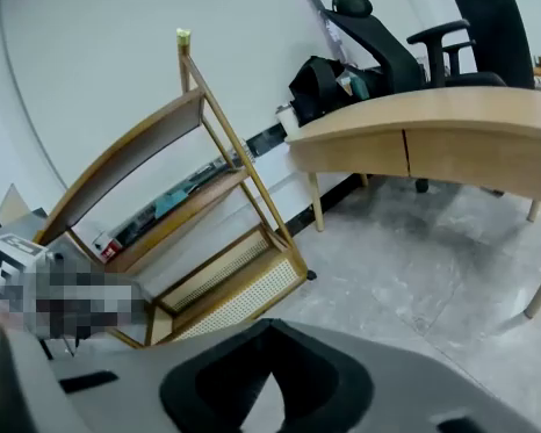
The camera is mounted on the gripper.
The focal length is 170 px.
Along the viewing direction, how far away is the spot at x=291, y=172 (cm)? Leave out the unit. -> 79
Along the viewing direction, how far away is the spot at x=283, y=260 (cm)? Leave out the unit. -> 55
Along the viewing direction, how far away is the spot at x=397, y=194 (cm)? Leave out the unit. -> 79
